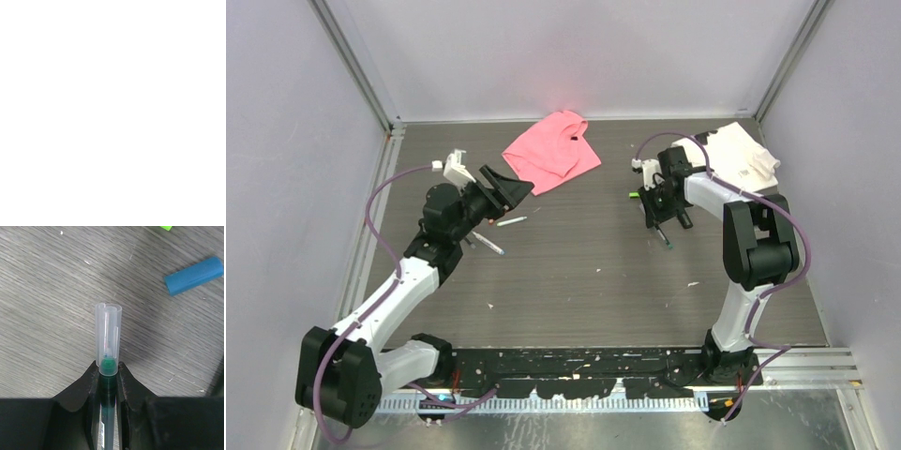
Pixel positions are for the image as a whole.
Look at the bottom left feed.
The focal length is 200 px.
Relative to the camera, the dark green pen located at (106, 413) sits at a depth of 12 centimetres.
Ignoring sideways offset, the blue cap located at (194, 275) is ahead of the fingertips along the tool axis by 2 centimetres.
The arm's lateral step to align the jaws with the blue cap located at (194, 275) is 5 centimetres right.
